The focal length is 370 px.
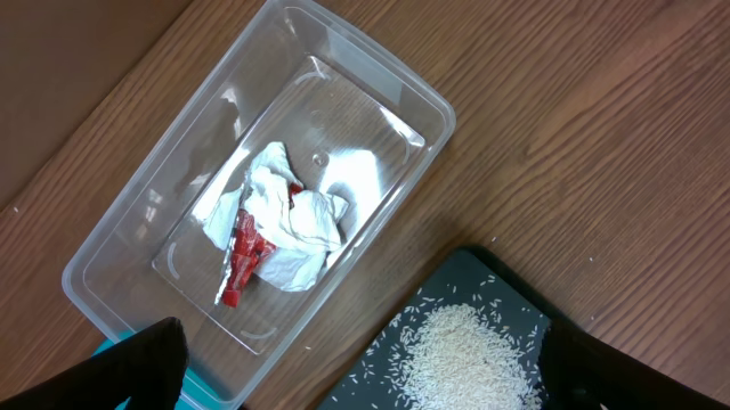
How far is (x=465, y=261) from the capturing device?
37.1 cm

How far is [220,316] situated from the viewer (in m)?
0.395

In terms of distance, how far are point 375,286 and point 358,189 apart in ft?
0.335

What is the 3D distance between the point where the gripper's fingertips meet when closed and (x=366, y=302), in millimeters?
298

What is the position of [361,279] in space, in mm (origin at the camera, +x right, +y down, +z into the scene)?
(-1, 79, 386)

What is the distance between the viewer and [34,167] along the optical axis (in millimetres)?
407

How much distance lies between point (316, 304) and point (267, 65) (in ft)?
0.737

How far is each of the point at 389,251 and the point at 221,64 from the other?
0.232 metres

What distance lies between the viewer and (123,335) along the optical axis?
0.999ft

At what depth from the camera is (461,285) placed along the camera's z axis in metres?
0.372

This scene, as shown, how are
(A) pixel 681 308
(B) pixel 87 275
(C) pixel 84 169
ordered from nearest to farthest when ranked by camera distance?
(B) pixel 87 275, (A) pixel 681 308, (C) pixel 84 169

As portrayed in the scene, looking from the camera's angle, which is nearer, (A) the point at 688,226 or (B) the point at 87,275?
(B) the point at 87,275

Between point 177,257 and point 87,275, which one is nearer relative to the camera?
point 87,275

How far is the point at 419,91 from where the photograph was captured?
29.2 centimetres

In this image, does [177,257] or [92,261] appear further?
[177,257]

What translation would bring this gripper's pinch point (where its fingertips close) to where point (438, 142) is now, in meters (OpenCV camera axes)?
(0.060, -0.082, 0.193)

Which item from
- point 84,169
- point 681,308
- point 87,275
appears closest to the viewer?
point 87,275

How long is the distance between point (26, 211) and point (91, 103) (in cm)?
14.7

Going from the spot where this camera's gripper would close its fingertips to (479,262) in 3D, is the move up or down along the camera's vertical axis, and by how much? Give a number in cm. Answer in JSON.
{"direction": "down", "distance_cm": 2.4}

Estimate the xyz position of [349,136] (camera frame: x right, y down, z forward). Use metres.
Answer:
(-0.013, -0.071, 0.388)

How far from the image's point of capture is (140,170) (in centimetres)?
30.0

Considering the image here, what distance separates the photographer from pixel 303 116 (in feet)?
1.287

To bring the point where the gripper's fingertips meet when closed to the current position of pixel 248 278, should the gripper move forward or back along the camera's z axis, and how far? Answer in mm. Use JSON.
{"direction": "forward", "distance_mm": 267}

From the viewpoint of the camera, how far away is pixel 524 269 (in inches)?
14.66

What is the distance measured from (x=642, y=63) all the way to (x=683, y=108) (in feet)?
0.197

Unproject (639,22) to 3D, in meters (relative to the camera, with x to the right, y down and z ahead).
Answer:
(0.279, -0.182, 0.368)

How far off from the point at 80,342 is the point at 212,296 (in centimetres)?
16.4
